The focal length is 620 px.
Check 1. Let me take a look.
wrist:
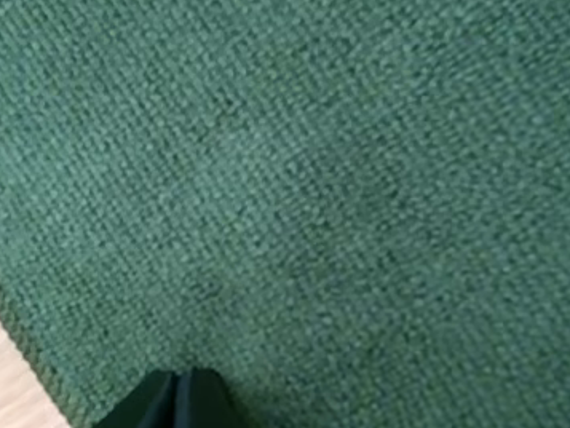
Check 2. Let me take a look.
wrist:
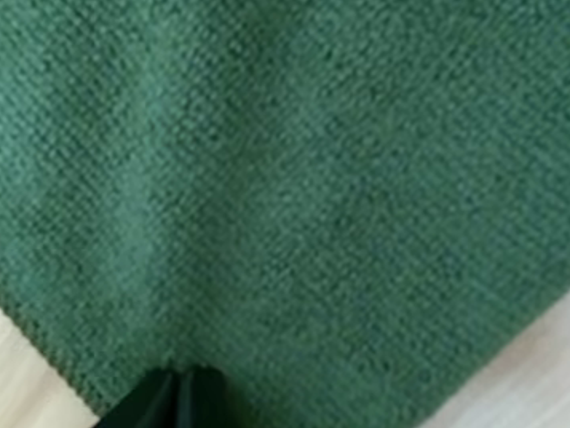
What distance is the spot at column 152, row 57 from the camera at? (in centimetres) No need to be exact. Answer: Looks like 10 cm.
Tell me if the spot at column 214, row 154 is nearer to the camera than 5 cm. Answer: no
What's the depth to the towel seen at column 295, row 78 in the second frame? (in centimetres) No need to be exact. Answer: The depth is 10 cm.
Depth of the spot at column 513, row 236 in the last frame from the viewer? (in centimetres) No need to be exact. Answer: 10 cm.
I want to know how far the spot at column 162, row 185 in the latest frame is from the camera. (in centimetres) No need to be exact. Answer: 10 cm.
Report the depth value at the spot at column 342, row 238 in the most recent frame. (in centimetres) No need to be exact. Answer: I'd say 10 cm.
